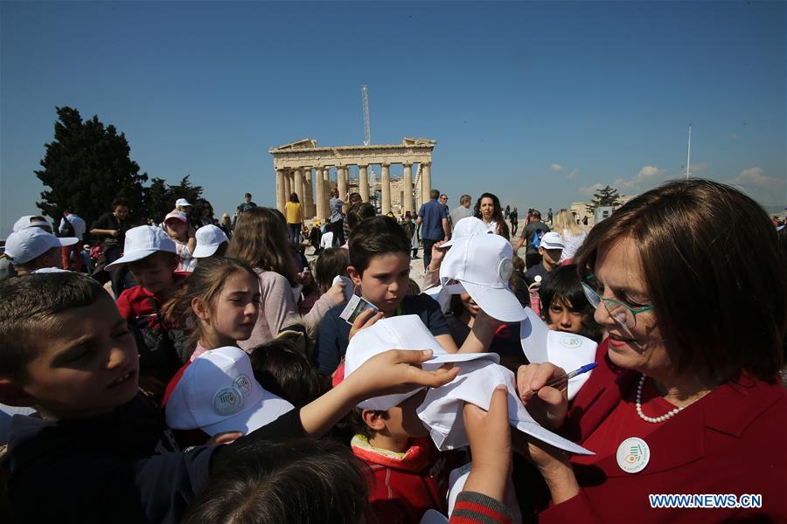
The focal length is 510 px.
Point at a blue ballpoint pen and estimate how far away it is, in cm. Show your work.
Position in the image: (561, 379)
Endpoints: (522, 396), (596, 363)
Span in pixels = √((596 - 522)² + (396 - 363)²) = 81 px
Actual span ≈ 13.5 cm
Distance from the camera = focal length · actual span / span in pixels = 510 · 13.5 / 81 = 85.0 cm
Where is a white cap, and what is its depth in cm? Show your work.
Position in the image: (400, 341)
Endpoints: (344, 356), (495, 353)
Span in pixels = √((495 - 344)² + (356 - 353)²) = 151 px
Actual span ≈ 24.7 cm
Distance from the camera = focal length · actual span / span in pixels = 510 · 24.7 / 151 = 83.4 cm
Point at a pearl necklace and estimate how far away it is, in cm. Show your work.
Position in the image: (646, 417)
Endpoints: (637, 393), (668, 419)
Span in pixels = √((668 - 637)² + (419 - 393)²) = 40 px
Actual span ≈ 6.3 cm
Distance from the camera = focal length · actual span / span in pixels = 510 · 6.3 / 40 = 80.3 cm
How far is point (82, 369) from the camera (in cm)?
80.8
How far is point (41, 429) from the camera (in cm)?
78.5
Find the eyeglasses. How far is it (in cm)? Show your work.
Position in the image: (613, 305)
Endpoints: (581, 283), (636, 319)
Span in pixels = √((636 - 581)² + (319 - 283)²) = 66 px
Actual span ≈ 9.9 cm
Distance from the camera = focal length · actual span / span in pixels = 510 · 9.9 / 66 = 76.5 cm
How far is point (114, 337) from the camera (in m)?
0.851
